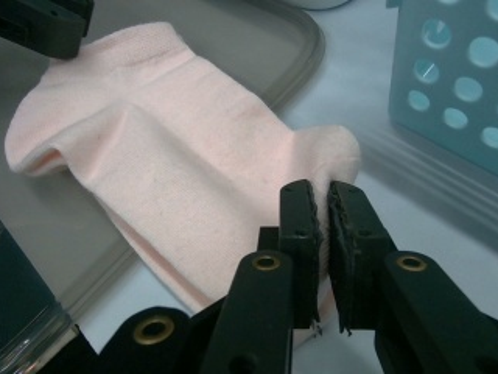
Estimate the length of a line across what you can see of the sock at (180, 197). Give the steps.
Real span ≈ 8.5 cm
Opposite edges: (143, 261), (245, 89)
Apparent span = √((245 − 143)² + (261 − 89)²) = 200 px
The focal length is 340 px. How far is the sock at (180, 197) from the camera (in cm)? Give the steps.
Distance = focal length × real span / apparent span = 340 × 8.5 / 200 = 14.4 cm
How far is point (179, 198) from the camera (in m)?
0.12
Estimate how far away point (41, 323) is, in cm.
12.9
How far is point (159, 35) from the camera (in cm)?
16.7
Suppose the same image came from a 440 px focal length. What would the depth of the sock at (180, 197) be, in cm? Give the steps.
Distance = focal length × real span / apparent span = 440 × 8.5 / 200 = 18.7 cm
